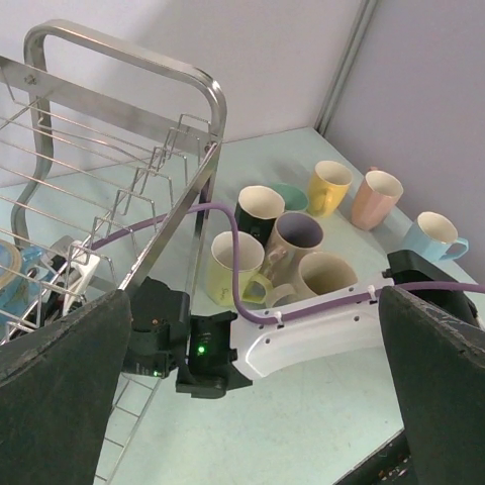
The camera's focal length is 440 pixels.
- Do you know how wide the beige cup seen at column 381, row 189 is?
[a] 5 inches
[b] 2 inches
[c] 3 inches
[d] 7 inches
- [c]
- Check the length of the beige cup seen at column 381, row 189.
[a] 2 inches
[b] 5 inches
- [b]
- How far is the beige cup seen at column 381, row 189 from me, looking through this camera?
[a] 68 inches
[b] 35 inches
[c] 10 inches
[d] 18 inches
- [b]
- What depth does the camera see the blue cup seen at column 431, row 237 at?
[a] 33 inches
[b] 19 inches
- [a]
